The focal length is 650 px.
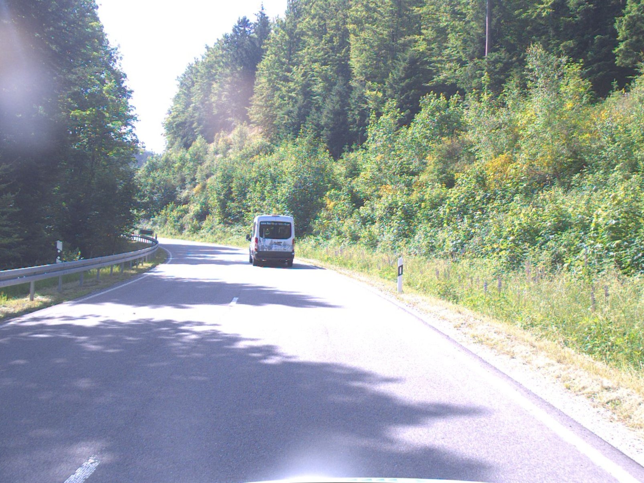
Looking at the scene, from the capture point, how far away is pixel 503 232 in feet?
72.1

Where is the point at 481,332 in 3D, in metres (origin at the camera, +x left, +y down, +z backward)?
(-2.61, 1.42, -10.54)

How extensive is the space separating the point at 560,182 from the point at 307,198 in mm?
34638

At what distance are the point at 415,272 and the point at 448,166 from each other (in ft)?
47.8

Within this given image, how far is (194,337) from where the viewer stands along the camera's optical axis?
403 inches

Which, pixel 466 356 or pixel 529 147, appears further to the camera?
pixel 529 147

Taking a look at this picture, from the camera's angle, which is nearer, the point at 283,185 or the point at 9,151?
the point at 9,151

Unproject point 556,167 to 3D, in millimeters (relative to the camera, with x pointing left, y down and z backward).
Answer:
(-9933, -2997, -27211)

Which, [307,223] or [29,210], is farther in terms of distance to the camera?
[307,223]

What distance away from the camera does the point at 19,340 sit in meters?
10.0

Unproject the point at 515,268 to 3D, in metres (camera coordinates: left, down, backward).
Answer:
(-6.05, 0.80, -20.12)

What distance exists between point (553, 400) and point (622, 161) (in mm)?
19715

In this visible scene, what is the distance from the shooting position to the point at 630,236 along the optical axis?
50.7 ft

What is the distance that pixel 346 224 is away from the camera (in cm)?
4846

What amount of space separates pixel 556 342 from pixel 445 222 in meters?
18.0

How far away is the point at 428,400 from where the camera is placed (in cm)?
624

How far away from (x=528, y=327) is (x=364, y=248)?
23.3 meters

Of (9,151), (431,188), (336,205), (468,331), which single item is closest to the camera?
(468,331)

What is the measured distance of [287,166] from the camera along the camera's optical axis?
63.8 m

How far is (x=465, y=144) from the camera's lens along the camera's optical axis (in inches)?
1476

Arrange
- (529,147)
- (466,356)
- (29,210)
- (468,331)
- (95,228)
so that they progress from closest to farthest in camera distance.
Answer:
(466,356), (468,331), (29,210), (529,147), (95,228)

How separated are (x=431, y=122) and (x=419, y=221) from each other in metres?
8.80

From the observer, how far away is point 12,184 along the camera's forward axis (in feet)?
76.1
